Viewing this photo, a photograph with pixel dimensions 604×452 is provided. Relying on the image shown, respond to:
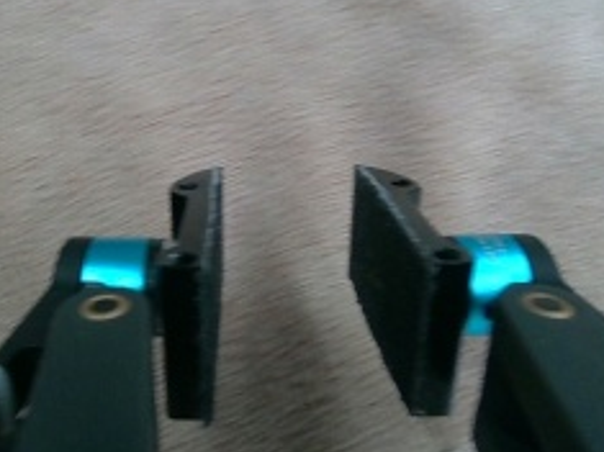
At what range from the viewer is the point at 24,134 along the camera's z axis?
0.158m

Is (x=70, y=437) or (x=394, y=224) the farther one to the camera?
(x=394, y=224)

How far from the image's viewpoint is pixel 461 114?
0.157 metres

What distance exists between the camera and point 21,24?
0.180m

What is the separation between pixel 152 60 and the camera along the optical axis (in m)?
0.170

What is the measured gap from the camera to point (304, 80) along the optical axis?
0.164 metres

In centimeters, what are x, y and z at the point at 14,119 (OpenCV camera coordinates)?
(-8.9, -3.3, 16.1)

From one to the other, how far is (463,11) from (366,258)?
11.1 cm

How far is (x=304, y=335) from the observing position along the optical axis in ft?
0.426

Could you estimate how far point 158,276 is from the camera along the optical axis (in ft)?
0.244

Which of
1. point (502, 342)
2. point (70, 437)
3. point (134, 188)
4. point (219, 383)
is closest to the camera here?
point (70, 437)

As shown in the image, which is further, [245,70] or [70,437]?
[245,70]

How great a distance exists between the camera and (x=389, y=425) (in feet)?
0.388

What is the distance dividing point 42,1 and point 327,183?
126mm

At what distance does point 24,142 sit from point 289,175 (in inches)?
3.15

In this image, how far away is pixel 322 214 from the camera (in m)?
0.144

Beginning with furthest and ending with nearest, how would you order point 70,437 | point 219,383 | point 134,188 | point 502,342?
point 134,188
point 219,383
point 502,342
point 70,437

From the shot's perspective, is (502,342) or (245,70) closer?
(502,342)

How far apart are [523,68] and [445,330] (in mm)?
112

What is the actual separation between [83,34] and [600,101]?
0.512ft

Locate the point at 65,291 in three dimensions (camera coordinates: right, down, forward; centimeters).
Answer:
(-3.2, 0.9, 7.3)

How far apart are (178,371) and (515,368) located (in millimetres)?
42

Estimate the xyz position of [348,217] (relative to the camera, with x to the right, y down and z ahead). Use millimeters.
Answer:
(11, -2, 143)
